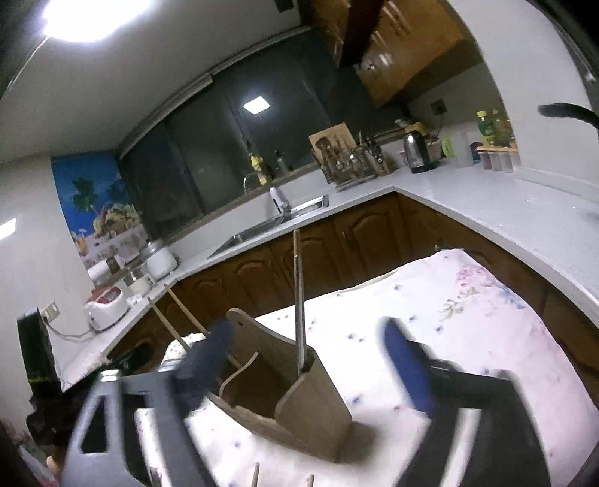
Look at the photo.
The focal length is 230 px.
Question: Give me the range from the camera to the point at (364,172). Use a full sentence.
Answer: The distance from the camera to the point at (364,172) comes out to 1.31 m.

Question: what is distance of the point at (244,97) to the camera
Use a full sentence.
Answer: The point at (244,97) sits 1.41 m from the camera.

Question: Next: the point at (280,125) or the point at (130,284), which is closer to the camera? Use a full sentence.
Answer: For the point at (280,125) versus the point at (130,284), closer to the camera is the point at (130,284).

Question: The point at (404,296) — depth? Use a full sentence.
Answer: The point at (404,296) lies at roughly 0.37 m from the camera.

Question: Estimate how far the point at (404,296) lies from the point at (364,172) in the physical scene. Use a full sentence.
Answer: The 3D distance between the point at (364,172) and the point at (404,296) comes to 1.12 m.

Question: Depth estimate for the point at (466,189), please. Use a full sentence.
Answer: The distance from the camera to the point at (466,189) is 0.54 m.

